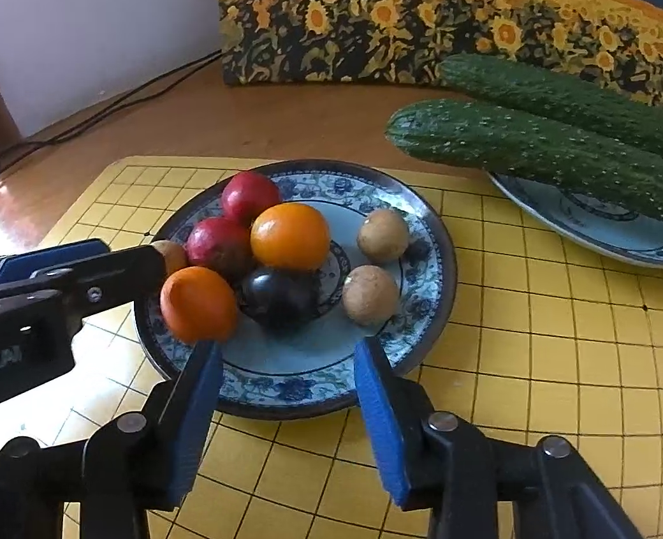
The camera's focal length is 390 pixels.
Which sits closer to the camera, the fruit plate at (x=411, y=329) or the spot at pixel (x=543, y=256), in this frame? Between the fruit plate at (x=411, y=329) and the spot at pixel (x=543, y=256), the lens is nearest to the fruit plate at (x=411, y=329).
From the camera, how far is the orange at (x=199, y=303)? The orange at (x=199, y=303) is at a depth of 14.3 centimeters.
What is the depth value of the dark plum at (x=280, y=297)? From the viewpoint of this photo, the dark plum at (x=280, y=297) is 15.0 centimeters away.
